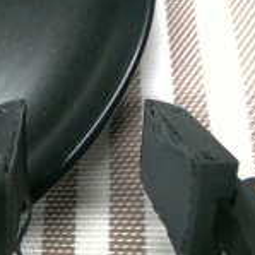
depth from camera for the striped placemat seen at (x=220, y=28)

14.9 centimeters.

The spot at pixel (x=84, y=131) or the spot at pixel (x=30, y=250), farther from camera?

The spot at pixel (x=30, y=250).

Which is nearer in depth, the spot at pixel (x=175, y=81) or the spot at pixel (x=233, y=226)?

The spot at pixel (x=233, y=226).

